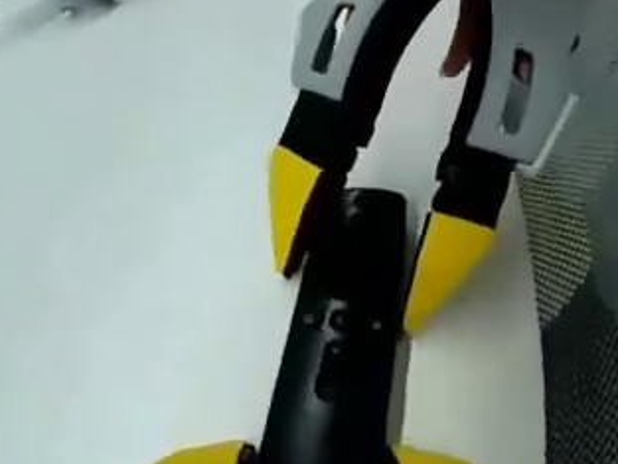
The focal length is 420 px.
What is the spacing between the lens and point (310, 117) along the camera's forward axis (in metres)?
0.147

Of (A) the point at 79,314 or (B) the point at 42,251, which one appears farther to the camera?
(B) the point at 42,251

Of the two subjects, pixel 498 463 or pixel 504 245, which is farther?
pixel 504 245

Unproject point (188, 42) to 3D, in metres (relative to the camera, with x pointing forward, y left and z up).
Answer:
(0.339, 0.110, 0.171)

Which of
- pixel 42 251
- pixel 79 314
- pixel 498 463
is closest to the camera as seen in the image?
pixel 498 463

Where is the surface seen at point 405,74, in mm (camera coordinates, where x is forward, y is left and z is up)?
(284, -70, 115)

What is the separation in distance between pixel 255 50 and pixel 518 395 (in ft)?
0.997

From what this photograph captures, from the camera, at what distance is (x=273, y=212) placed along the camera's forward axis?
0.163m

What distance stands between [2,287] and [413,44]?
0.342 meters

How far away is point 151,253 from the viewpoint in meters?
0.183

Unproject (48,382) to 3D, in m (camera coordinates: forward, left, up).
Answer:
(0.141, 0.109, -0.061)

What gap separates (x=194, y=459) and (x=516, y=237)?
0.544ft

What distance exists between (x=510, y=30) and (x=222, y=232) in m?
0.146

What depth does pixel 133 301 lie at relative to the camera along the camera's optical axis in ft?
0.547

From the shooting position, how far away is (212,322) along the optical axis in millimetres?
160

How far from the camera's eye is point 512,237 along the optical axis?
0.182 m

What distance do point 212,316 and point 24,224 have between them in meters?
0.135

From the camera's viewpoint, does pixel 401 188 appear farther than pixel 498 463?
Yes

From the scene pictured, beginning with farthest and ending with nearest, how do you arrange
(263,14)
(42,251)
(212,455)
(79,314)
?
(263,14)
(42,251)
(79,314)
(212,455)

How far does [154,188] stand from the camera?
21.2 cm

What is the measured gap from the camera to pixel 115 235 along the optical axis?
0.191 metres

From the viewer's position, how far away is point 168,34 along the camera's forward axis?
35.8cm

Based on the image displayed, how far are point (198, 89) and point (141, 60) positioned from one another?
94mm
